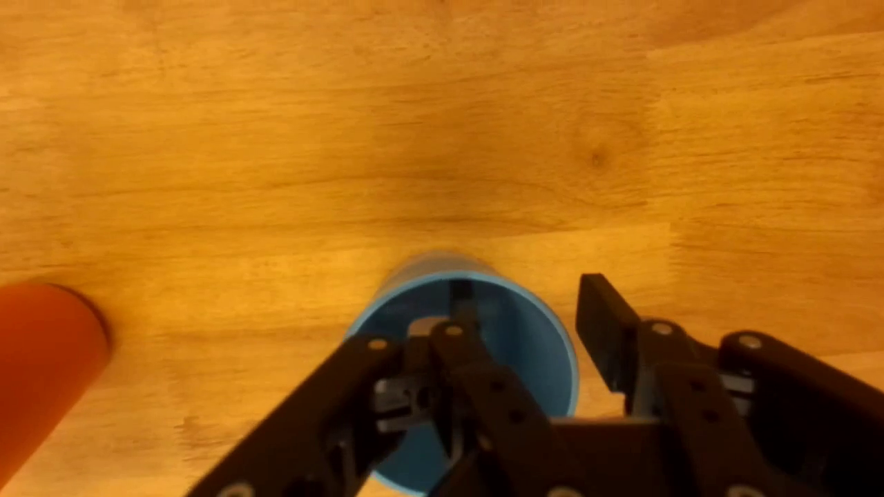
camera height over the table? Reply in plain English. It's 22.7 centimetres up.
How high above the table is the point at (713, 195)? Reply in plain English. It's 0.0 centimetres up.
